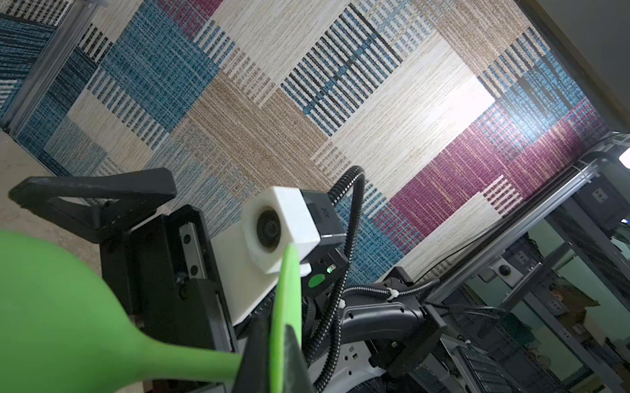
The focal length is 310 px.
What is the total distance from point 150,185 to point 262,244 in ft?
0.264

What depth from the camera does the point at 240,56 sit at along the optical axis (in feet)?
2.116

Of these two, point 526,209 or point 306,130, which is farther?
point 526,209

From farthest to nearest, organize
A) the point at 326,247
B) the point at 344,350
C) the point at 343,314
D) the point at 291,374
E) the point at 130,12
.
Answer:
the point at 130,12 → the point at 344,350 → the point at 343,314 → the point at 326,247 → the point at 291,374

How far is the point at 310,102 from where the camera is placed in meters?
0.684

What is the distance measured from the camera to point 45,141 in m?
0.680

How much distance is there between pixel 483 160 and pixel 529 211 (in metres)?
0.151

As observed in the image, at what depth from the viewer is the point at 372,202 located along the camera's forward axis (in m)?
0.771

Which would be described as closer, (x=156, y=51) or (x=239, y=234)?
(x=239, y=234)

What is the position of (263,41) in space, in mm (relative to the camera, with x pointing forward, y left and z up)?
(637, 114, 317)

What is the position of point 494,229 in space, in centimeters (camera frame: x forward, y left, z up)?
(80.8, -41.8, -6.9)

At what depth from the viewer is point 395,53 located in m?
0.660

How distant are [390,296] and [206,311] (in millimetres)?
344

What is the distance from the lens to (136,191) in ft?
0.556

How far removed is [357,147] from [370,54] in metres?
0.190

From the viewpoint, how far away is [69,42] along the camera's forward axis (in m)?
0.602

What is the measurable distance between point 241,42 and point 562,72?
679mm

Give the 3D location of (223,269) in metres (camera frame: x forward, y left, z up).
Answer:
(0.197, 0.060, -0.043)

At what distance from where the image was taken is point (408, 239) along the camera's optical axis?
0.810m

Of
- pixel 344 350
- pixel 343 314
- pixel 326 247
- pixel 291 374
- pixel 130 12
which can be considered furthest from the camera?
pixel 130 12

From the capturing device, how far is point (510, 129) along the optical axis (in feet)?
2.413

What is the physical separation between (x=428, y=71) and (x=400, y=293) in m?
0.443

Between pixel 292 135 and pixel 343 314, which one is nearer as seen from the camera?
pixel 343 314
